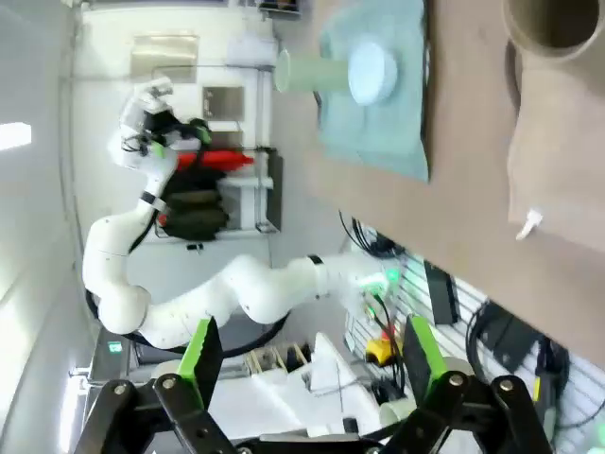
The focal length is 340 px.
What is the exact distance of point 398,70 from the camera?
54.6cm

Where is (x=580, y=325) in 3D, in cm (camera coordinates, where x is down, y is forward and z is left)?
(10.3, 28.8, -30.9)

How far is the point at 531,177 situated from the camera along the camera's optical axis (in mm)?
324

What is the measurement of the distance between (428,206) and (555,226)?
0.768 ft

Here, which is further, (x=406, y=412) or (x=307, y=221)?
(x=307, y=221)

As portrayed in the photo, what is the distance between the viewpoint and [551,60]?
165 mm

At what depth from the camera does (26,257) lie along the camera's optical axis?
205.1 centimetres

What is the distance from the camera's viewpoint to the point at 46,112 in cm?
243.5

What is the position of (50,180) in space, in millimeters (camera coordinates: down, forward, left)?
(-521, 2629, 2473)

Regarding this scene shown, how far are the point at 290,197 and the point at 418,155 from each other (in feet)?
10.08

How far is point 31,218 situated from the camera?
7.212 feet

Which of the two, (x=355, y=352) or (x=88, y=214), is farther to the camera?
(x=88, y=214)

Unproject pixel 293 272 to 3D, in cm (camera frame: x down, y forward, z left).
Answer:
(9.2, 81.5, 3.2)

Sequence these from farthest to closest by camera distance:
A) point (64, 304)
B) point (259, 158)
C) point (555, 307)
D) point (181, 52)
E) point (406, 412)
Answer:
point (259, 158) → point (181, 52) → point (64, 304) → point (406, 412) → point (555, 307)

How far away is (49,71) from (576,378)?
3.97m

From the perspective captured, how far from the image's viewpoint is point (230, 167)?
383.9cm

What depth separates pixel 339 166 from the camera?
811mm

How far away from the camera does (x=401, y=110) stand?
1.838 feet

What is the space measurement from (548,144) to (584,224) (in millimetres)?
96

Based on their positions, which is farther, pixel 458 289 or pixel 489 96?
pixel 458 289

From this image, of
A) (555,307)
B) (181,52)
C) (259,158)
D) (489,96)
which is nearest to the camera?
(555,307)

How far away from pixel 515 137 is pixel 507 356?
1.313 ft

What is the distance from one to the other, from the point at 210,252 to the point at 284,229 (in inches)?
41.64
